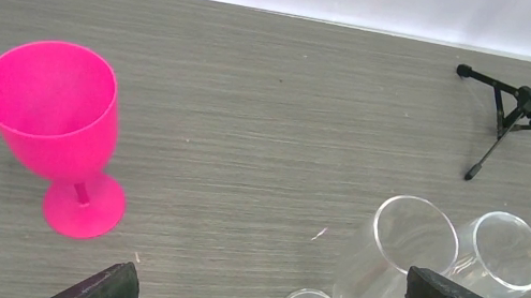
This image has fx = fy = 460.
sensor-to-pink goblet distance	0.342 m
grip width for the pink goblet	0.075 m
